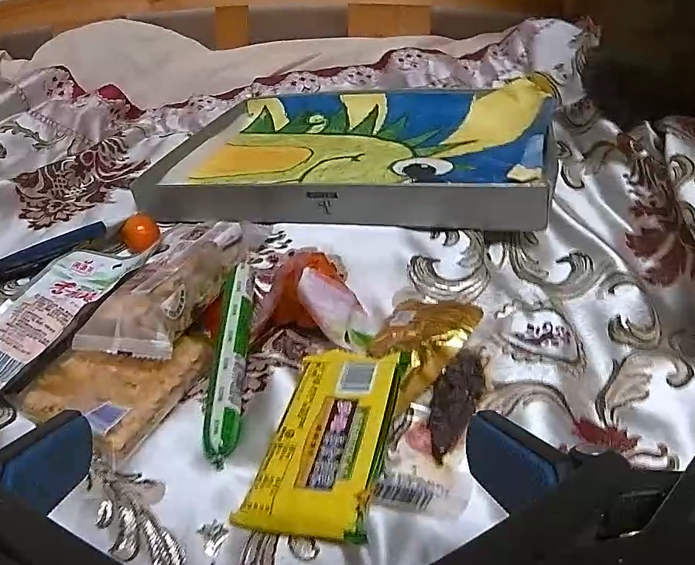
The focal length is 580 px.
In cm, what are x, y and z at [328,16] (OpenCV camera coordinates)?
(-2.0, -37.7, 76.4)

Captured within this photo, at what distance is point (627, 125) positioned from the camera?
0.47m

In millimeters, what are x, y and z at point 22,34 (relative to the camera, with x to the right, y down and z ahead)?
(-494, -389, 737)

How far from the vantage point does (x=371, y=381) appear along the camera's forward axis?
0.28 m

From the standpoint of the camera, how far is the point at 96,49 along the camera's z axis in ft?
2.33

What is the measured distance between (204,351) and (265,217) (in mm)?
160

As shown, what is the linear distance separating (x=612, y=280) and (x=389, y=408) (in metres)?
0.21

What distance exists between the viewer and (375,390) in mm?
271

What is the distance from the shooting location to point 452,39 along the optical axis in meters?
0.76

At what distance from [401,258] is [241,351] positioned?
138mm

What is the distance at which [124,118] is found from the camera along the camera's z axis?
683 mm

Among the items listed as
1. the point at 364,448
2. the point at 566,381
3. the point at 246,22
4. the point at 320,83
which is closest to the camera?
the point at 364,448

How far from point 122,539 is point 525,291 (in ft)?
0.97

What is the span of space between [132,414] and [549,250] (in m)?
0.32

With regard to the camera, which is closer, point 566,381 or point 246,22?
point 566,381

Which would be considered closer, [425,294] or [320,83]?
[425,294]

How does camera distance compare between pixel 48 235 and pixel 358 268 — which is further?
pixel 48 235

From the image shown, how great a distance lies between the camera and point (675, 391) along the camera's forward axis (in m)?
0.28

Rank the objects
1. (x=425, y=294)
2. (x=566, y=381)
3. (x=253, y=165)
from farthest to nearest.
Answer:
(x=253, y=165)
(x=425, y=294)
(x=566, y=381)

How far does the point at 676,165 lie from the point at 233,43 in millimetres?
628

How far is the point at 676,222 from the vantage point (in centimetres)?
38.5

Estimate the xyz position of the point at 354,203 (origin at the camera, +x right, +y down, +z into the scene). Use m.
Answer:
(0.005, -0.058, 0.426)

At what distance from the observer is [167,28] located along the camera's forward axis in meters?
0.75
